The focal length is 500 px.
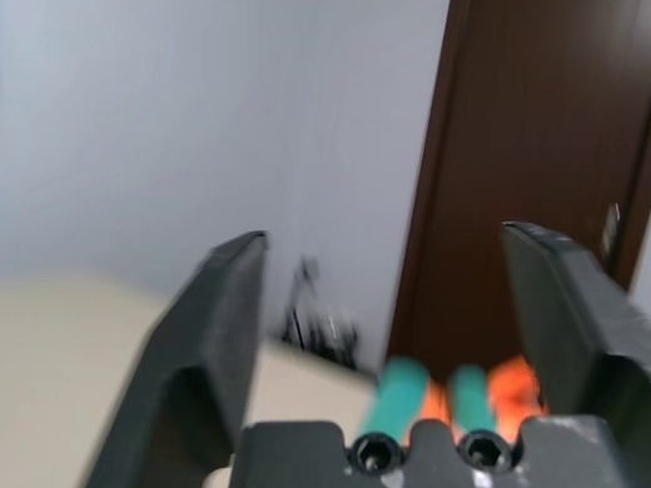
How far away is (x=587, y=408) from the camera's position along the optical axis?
8.7cm

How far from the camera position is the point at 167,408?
0.270ft

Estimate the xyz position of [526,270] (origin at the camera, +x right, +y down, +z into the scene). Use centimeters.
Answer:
(4.8, 0.6, 11.6)

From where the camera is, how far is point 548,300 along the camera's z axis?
4.07 inches

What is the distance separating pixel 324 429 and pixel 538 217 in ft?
7.386

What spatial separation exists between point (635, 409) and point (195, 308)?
80mm

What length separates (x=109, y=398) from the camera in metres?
0.672

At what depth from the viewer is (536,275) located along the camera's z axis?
0.363ft

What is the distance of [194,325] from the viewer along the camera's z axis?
95 millimetres

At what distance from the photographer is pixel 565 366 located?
9.5 centimetres

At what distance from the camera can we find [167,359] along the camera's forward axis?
8.8 cm

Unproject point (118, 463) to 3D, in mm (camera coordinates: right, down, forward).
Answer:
(-30, 31, 73)

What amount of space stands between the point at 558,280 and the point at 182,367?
7.5 centimetres

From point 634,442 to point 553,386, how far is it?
2.0cm

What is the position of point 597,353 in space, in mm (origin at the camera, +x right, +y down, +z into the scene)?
(47, 19, 83)

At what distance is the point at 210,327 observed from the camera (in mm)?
95
